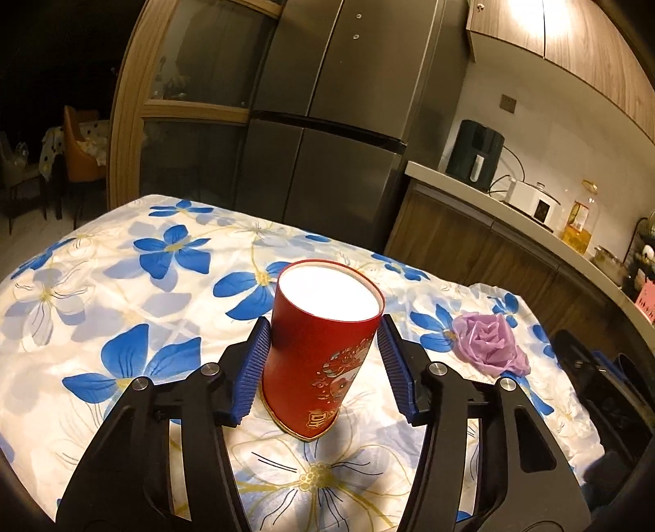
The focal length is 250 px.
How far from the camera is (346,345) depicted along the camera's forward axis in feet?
0.325

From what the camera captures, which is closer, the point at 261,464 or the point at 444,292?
the point at 261,464

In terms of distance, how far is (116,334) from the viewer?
12.4 cm

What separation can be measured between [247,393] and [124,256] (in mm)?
218

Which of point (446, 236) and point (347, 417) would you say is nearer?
point (347, 417)

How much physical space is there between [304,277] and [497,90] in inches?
59.05

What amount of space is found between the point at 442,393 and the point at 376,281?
0.773ft

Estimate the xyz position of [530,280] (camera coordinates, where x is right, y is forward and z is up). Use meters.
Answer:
(0.684, 0.617, -0.067)

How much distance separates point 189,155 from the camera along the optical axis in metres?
0.904

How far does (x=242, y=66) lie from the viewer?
2.832 feet

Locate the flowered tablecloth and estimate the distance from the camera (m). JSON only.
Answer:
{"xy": [123, 294], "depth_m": 0.156}

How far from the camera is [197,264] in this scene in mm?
230

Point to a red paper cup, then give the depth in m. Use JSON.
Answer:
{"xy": [323, 351], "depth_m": 0.099}

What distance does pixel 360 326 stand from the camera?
99 mm

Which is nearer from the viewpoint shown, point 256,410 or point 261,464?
point 261,464

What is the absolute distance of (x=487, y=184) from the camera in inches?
35.46

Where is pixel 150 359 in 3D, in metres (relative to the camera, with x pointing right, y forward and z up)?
(-0.113, 0.124, -0.065)

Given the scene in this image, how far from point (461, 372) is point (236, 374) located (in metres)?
0.207

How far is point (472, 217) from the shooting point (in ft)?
2.304
